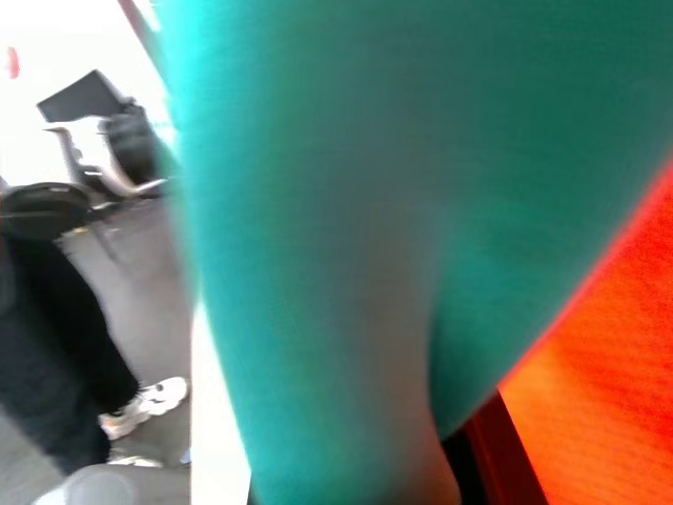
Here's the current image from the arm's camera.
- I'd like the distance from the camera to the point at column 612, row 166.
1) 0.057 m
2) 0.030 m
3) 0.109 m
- 1
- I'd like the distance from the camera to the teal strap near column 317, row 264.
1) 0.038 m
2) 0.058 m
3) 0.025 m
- 2
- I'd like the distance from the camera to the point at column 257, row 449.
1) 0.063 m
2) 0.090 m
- 1
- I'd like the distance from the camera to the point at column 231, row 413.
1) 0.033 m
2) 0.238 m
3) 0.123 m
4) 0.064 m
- 4
